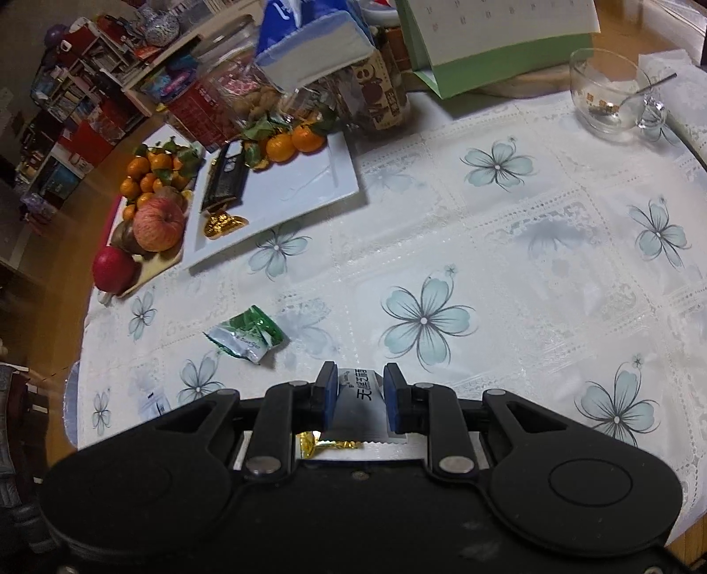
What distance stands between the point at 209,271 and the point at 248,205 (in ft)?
0.320

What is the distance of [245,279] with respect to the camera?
1.143 ft

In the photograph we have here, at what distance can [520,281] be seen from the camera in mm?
249

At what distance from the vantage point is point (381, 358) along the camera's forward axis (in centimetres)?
26.5

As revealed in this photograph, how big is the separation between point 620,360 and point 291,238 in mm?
338

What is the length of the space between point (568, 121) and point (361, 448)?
407 millimetres

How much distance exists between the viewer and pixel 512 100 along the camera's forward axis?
0.327 meters

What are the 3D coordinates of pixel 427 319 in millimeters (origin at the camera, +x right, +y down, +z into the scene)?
(53, 23, 265)

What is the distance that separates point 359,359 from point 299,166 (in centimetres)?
25.9

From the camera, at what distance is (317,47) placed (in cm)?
22.7

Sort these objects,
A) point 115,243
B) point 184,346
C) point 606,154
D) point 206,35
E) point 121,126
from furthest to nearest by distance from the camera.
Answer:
point 121,126 → point 206,35 → point 115,243 → point 184,346 → point 606,154

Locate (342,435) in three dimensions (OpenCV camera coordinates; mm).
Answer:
(-8, 59, 126)

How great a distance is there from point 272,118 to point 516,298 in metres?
0.389

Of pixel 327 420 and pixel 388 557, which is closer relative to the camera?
pixel 388 557

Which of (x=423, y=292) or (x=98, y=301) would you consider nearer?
(x=423, y=292)

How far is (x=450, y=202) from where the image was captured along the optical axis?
0.989 feet

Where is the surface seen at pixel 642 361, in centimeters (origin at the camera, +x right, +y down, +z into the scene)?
(22.0, 5.6, 18.5)

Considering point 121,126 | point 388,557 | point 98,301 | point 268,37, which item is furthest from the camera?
point 121,126

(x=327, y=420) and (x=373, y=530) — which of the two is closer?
(x=373, y=530)

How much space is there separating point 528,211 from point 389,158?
166 mm

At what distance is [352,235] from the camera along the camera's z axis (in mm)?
323

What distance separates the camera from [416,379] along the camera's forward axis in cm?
24.9

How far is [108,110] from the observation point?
1652 millimetres
